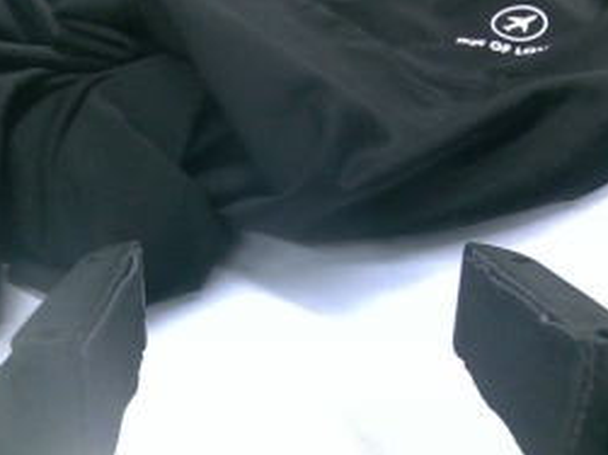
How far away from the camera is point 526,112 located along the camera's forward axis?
0.581 feet

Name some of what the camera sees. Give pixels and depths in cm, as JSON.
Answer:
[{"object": "small white aeroplane logo", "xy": [514, 22], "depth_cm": 24.8}]

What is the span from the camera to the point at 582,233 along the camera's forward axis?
0.599 ft

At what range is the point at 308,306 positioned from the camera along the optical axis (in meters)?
0.16

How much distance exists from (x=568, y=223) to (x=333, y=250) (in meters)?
0.08

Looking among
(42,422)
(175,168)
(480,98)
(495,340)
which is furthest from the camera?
(480,98)

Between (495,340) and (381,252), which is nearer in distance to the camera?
(495,340)

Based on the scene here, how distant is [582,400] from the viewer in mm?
69

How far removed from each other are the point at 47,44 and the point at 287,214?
11.4 cm

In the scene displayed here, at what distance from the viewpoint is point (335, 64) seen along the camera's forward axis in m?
0.20

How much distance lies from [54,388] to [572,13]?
0.27m

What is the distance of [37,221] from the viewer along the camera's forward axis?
0.16 meters

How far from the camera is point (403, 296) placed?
165 millimetres

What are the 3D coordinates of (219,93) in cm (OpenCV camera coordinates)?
(-2.6, -4.1, 16.1)

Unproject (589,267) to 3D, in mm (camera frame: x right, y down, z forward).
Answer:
(89, 13, 174)

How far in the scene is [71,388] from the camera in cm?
6.4

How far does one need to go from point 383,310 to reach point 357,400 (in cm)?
3.0

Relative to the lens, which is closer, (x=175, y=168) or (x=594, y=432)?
(x=594, y=432)
